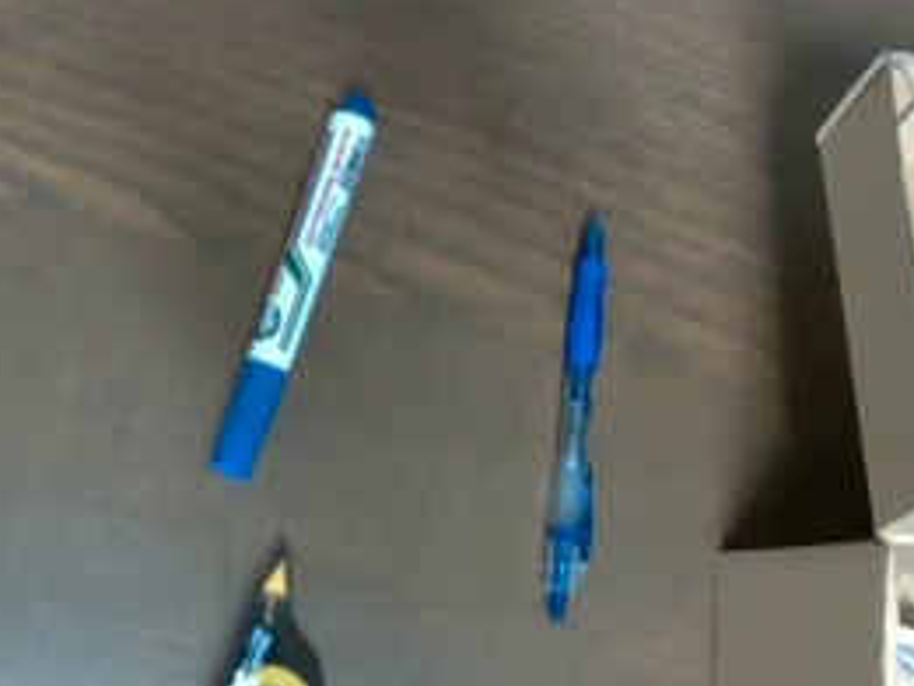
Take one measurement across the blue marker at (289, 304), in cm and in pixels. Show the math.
Real size ≈ 13.9 cm
Edge pixels: (230, 473), (363, 97)
Size in the image = √((363 − 230)² + (473 − 97)²) = 399 px
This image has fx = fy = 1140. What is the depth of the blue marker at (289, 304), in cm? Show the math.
Depth = focal length × real size ÷ size in the image = 1140 × 13.9 ÷ 399 = 39.7 cm
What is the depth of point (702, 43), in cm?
43.6
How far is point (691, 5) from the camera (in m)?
0.437
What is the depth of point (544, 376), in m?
0.407
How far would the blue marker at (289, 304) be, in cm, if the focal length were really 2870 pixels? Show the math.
Depth = focal length × real size ÷ size in the image = 2870 × 13.9 ÷ 399 = 100.0 cm
